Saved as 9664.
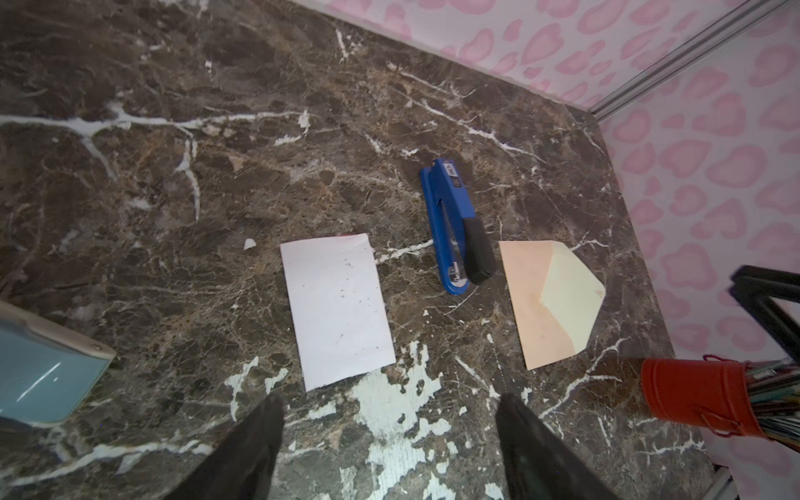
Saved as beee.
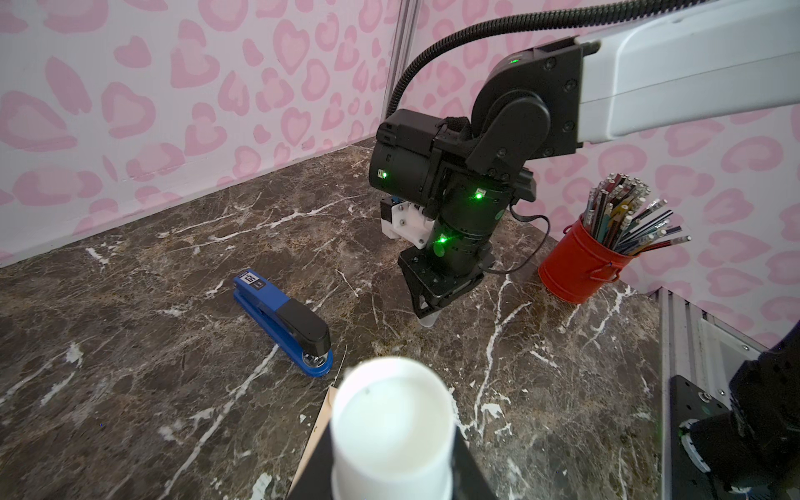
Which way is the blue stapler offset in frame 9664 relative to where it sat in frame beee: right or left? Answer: right
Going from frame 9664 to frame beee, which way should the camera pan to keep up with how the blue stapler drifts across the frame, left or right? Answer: left
